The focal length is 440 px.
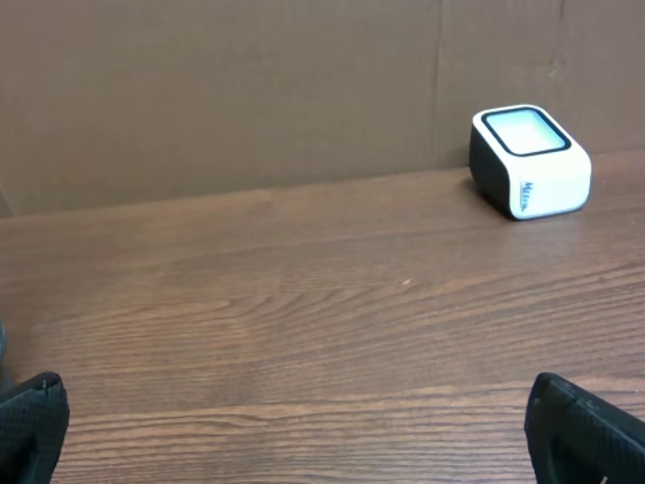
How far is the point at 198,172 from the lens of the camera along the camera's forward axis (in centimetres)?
60.3

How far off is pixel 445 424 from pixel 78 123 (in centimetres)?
56.3

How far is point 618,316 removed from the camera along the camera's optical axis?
346 mm

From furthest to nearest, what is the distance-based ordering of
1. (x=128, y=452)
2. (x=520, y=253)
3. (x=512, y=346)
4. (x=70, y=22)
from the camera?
(x=70, y=22) > (x=520, y=253) > (x=512, y=346) > (x=128, y=452)

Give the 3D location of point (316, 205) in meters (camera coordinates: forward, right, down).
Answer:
(0.555, -0.009, -0.047)

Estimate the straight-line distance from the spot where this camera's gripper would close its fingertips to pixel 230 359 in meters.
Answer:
0.254

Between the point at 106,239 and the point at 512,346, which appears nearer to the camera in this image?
the point at 512,346

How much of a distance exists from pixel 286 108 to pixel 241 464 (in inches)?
17.11

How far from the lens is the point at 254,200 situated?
584 mm

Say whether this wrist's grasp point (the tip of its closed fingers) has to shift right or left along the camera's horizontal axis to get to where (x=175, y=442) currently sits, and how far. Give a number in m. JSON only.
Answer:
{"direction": "left", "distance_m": 0.087}

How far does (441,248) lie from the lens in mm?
446

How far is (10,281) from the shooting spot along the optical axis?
45.9cm

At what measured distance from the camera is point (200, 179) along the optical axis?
60.9 centimetres

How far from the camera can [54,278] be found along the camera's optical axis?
1.491 feet

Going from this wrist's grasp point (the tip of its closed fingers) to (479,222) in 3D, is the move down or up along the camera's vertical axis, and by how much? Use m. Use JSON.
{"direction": "up", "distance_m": 0.055}

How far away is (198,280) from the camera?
17.02 inches

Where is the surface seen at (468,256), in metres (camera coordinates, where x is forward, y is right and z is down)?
(0.431, 0.139, 0.014)

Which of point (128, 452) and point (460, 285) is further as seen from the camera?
point (460, 285)

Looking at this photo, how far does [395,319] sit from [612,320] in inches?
6.26

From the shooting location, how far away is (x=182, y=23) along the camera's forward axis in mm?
507

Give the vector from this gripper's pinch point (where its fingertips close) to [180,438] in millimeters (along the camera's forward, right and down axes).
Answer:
(180, -84, 94)

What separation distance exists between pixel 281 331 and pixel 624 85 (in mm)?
541

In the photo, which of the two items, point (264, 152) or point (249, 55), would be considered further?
point (264, 152)

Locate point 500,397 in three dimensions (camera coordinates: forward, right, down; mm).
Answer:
(289, 114, 100)

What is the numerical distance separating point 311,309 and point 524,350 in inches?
6.54

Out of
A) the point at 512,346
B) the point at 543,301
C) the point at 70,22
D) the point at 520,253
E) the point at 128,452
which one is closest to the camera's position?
the point at 128,452

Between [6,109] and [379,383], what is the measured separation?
58.6 cm
